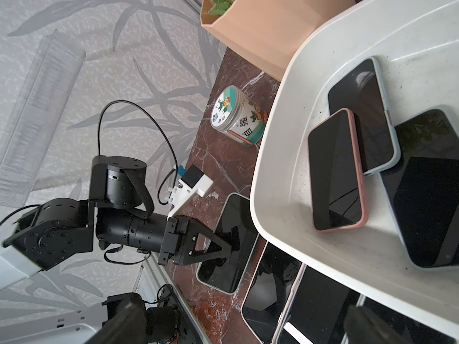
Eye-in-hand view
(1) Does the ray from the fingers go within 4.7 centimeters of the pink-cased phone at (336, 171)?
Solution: No.
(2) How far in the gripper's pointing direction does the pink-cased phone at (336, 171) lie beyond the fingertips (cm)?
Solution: Approximately 19.5 centimeters.
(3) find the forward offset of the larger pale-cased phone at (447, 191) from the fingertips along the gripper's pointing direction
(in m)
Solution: About 0.117 meters, forward only.
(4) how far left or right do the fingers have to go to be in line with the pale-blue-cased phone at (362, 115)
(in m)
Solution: Probably 0.146 meters right.
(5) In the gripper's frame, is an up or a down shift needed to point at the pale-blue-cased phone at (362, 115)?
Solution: Move up.
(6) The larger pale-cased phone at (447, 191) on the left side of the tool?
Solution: No.
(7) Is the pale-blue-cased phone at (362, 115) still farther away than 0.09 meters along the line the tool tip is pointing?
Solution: Yes.
